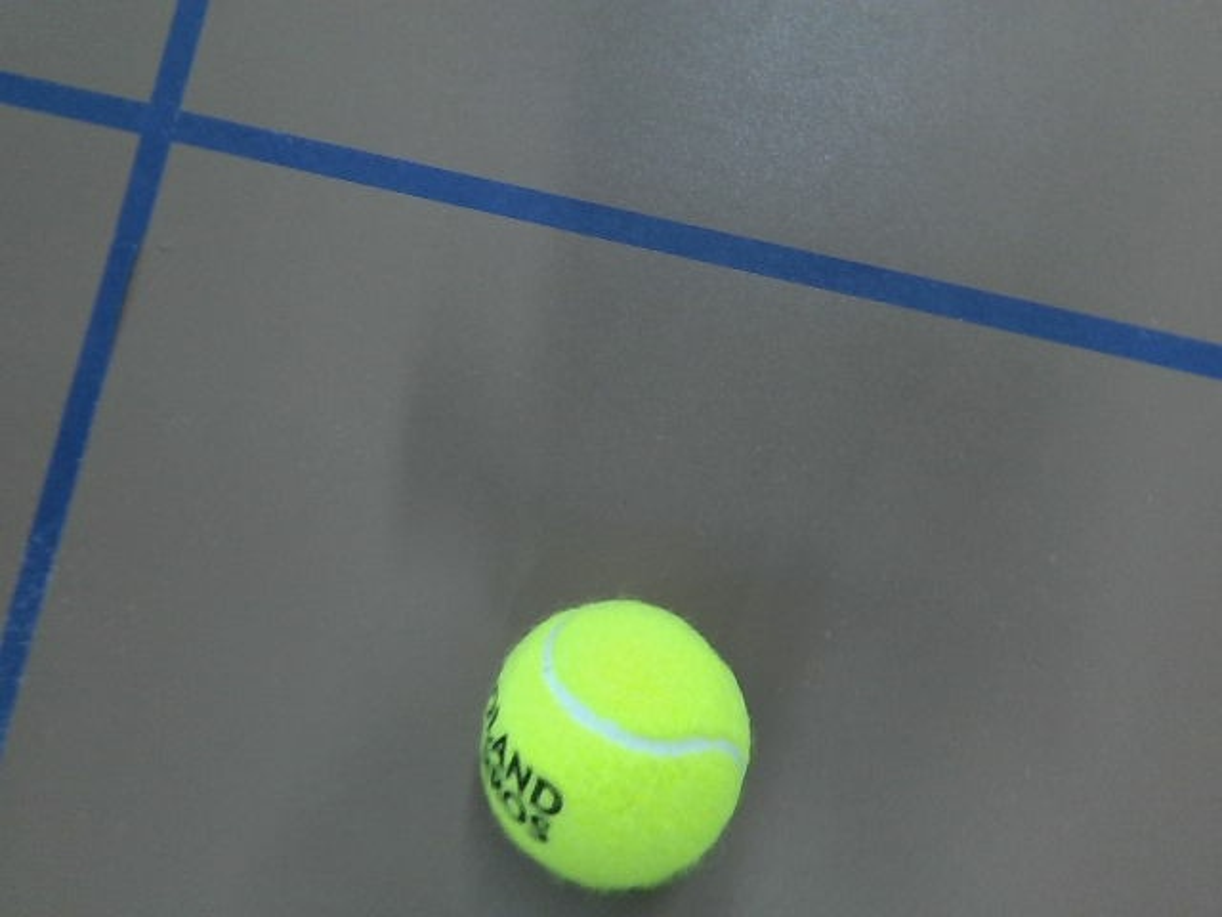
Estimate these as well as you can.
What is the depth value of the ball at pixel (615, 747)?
203 millimetres.
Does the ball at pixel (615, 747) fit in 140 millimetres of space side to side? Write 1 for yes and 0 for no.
1
